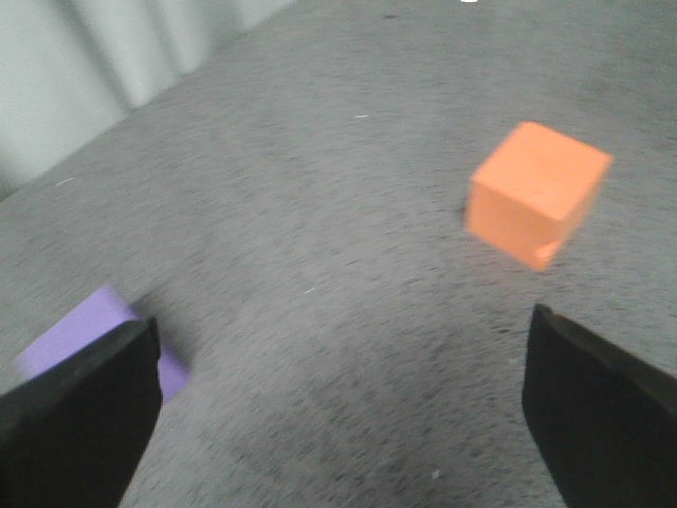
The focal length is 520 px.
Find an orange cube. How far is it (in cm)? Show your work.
Position in the image: (538, 193)
Opposite edges: (498, 249), (564, 134)
Apparent size = sqrt((564 - 498)**2 + (249 - 134)**2) = 133 px
Real size ~ 8.8 cm
Distance from the camera = focal length * real size / apparent size = 520 * 8.8 / 133 = 34.4 cm
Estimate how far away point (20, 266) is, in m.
0.441
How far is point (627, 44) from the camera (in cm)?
46.2
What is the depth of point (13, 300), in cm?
42.1
